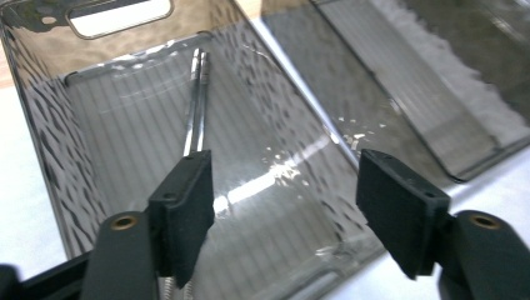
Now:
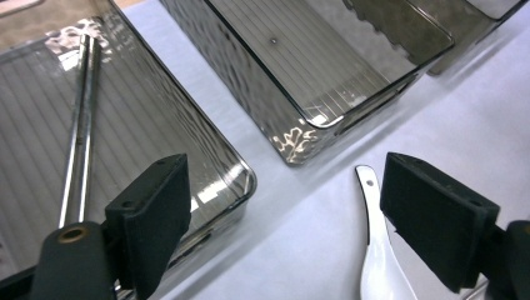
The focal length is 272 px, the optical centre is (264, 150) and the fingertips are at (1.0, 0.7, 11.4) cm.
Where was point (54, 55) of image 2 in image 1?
[167, 65]
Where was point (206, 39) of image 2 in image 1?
[319, 69]
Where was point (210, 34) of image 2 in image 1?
[328, 66]
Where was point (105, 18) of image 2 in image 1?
[214, 32]
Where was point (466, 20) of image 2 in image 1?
out of view
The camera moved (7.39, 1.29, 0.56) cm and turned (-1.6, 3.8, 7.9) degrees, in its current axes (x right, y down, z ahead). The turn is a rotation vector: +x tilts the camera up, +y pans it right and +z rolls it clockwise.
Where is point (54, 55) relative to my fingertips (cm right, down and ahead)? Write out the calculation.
In image 1: (167, 65)
Lens distortion: small
Corrected for the turn = (167, 65) rotated by (1.6, -3.8, -7.9) degrees = (133, 70)
Shift in x = 133 − 54 = 79 px
Pixels from centre = 133 − 264 = -131 px
Depth = (focal length × move right − pixels from centre × move ahead) / shift = (272 × 7.39 − (-131) × 0.56) / 79 = (2010.08 − (-73.36)) / 79 = 2083.44 / 79 = 26.4 cm
Right of the camera ≈ -20.7 cm
Down from the camera ≈ -9.3 cm
From the fingertips = (right, down, depth) − fingertips = (-20.7, -9.3, 26.4) − (1.0, 0.7, 11.4) = (-21.7, -10.0, 15.0) cm
Between the fingers? no
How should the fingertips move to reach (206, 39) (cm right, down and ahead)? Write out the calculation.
In image 1: (319, 69)
Lens distortion: small
Corrected for the turn = (319, 69) rotated by (1.6, -3.8, -7.9) degrees = (289, 56)
Shift in x = 289 − 206 = 83 px
Pixels from centre = 289 − 264 = 25 px
Depth = (focal length × move right − pixels from centre × move ahead) / shift = (272 × 7.39 − 25 × 0.56) / 83 = (2010.08 − 14) / 83 = 1996.08 / 83 = 24.0 cm
Right of the camera = (x − centre x) × depth / focal length = (206 − 264) × 24.0 / 272 = -5.1 cm
Down from the camera = (y − centre y) × depth / focal length = (39 − 150) × 24.0 / 272 = -9.8 cm
From the fingertips = (right, down, depth) − fingertips = (-5.1, -9.8, 24.0) − (1.0, 0.7, 11.4) = (-6.1, -10.5, 12.6) cm
Between the fingers? no
